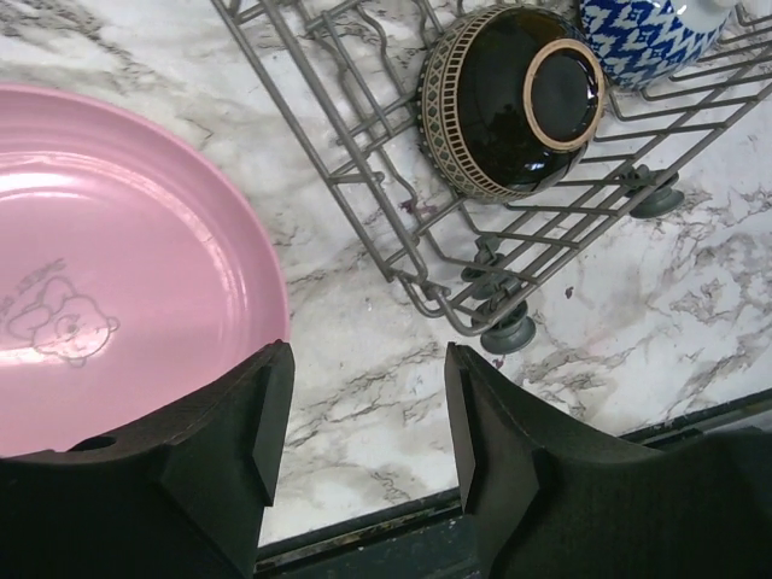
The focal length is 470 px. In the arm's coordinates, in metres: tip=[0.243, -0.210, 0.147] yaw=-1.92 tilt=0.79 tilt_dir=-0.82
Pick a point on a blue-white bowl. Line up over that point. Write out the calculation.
Blue-white bowl: pixel (642, 39)
Going straight down, the gripper lands at: (279, 288)
Gap right in the image ~ 0.219 m
Gap up in the image ~ 0.148 m
Image right, in the arm's axes = (cos(yaw), sin(yaw)) = (cos(-1.92), sin(-1.92)) = (-0.342, -0.940)
Image up, in the arm's axes = (-sin(yaw), cos(yaw)) = (0.940, -0.342)
Move = gap right * image right + gap up * image up = 0.219 * (-0.342, -0.940) + 0.148 * (0.940, -0.342) = (0.064, -0.256) m
Target = tip + move = (0.243, -0.210) + (0.064, -0.256) = (0.307, -0.466) m
Distance to move = sqrt(0.064**2 + (-0.256)**2) = 0.264 m
Already lined up (within 0.02 m)? 0.264 >= 0.02, so no
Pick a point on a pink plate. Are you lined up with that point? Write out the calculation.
Pink plate: pixel (142, 284)
Going straight down, the gripper lands at: (279, 288)
Gap right in the image ~ -0.068 m
Gap up in the image ~ 0.009 m
Image right, in the arm's axes = (cos(yaw), sin(yaw)) = (cos(-1.92), sin(-1.92)) = (-0.342, -0.940)
Image up, in the arm's axes = (-sin(yaw), cos(yaw)) = (0.940, -0.342)
Move = gap right * image right + gap up * image up = -0.068 * (-0.342, -0.940) + 0.009 * (0.940, -0.342) = (0.032, 0.061) m
Target = tip + move = (0.243, -0.210) + (0.032, 0.061) = (0.275, -0.149) m
Distance to move = sqrt(0.032**2 + 0.061**2) = 0.069 m
Lined up (within 0.02 m)? 0.069 >= 0.02, so no
